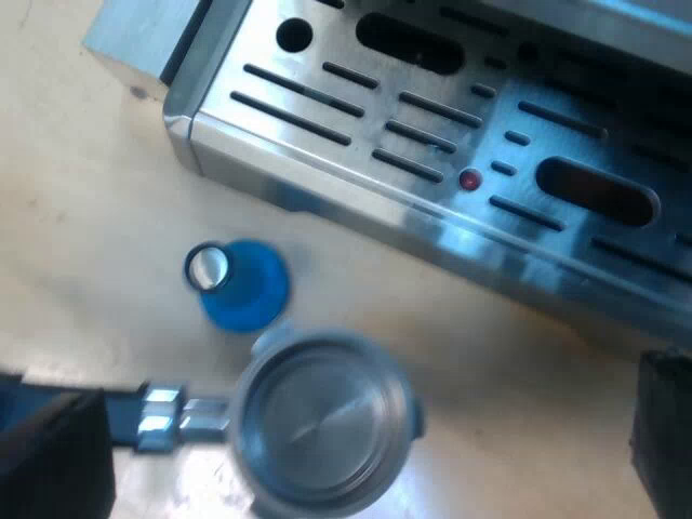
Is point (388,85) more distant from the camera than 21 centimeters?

Yes.

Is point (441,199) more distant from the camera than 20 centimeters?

Yes.

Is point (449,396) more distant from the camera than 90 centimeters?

No.

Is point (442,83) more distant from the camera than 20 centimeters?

Yes.

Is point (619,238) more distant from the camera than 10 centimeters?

Yes.

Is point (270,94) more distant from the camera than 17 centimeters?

Yes.

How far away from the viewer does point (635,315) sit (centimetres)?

~29.4 centimeters.

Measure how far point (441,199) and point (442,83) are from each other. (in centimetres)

~5.7 centimeters.

